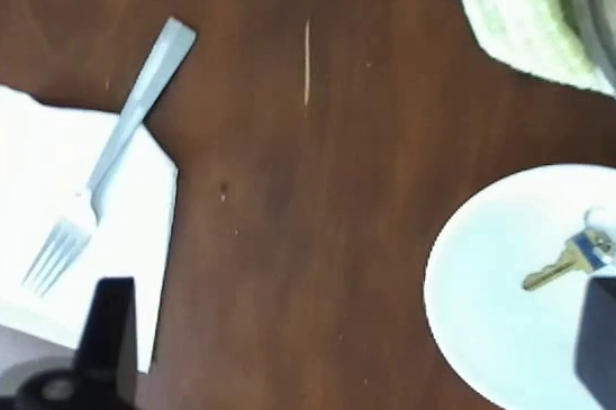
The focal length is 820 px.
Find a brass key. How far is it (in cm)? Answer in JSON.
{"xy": [587, 245], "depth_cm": 41.6}
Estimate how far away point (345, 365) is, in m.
0.494
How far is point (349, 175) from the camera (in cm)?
46.3
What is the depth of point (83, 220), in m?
0.537
